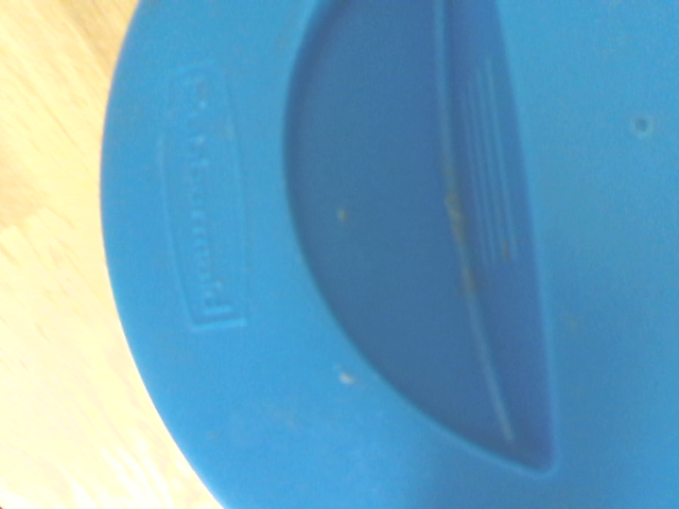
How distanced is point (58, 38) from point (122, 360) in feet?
0.599

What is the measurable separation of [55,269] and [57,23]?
0.128 meters

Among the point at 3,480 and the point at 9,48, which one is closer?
the point at 9,48

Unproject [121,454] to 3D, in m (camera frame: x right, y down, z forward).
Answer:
(-0.138, 0.130, 0.409)

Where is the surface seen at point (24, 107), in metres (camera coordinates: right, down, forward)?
(-0.150, -0.067, 0.309)

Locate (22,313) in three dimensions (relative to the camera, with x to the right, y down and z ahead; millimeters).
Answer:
(-174, 35, 356)

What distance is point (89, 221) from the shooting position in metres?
0.341

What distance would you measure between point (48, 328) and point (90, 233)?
2.50 inches

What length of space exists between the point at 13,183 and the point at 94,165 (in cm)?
4.0

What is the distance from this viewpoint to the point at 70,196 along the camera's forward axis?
333 millimetres

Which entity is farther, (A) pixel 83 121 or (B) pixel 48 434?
(B) pixel 48 434

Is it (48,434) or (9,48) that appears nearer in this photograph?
(9,48)

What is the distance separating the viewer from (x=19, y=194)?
327 millimetres

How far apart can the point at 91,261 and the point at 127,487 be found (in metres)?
0.162

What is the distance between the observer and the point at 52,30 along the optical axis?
0.972ft

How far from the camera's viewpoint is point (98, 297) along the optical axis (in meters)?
0.360

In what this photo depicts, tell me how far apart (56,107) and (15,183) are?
4.5cm

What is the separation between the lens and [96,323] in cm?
36.7

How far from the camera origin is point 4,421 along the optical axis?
0.379 m

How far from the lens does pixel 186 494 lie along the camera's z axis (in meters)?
0.438

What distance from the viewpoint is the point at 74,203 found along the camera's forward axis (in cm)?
33.5
